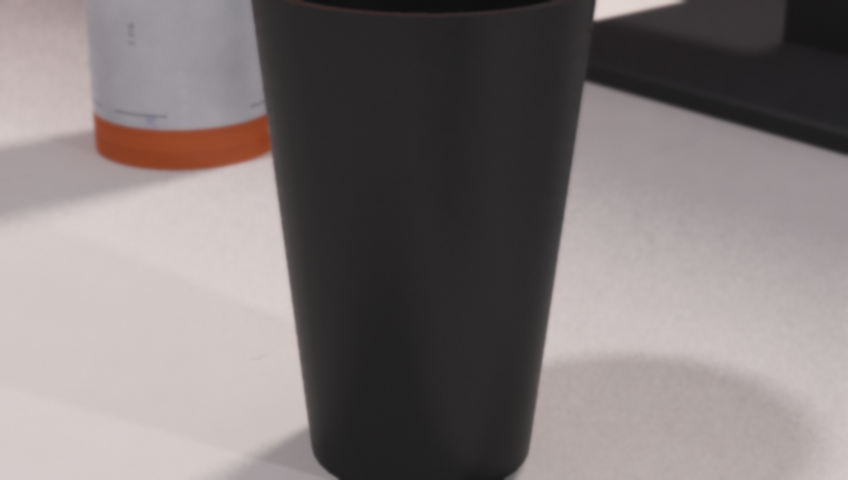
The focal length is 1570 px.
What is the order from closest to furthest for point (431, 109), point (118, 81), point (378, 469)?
point (431, 109), point (378, 469), point (118, 81)

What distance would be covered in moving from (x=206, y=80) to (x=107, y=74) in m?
0.036

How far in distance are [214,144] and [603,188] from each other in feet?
0.450

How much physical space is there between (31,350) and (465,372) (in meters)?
0.139

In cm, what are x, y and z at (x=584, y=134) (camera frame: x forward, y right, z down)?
(59.7, 6.1, -4.0)

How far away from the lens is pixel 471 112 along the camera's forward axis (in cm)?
30.7

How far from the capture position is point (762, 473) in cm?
35.8

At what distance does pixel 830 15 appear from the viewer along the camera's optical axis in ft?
2.204

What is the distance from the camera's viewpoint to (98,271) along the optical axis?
1.533 ft

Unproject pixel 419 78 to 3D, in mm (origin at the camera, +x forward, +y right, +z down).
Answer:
(303, -1, -31)

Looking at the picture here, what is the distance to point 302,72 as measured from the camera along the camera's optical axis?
312 mm

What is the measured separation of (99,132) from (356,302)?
0.264 meters

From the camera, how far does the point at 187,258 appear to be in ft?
1.567

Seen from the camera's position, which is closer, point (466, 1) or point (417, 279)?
point (417, 279)

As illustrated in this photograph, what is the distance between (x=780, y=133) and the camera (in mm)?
594

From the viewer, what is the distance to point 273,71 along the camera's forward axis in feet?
1.053

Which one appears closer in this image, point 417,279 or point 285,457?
point 417,279

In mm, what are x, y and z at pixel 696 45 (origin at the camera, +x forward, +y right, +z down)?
(686, 119, -85)

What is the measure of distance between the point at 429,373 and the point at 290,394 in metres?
0.071

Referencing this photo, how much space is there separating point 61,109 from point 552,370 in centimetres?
29.2

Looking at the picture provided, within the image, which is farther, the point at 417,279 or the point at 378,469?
the point at 378,469

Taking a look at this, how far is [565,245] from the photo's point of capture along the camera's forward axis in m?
0.490

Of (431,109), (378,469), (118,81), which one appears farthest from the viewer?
(118,81)
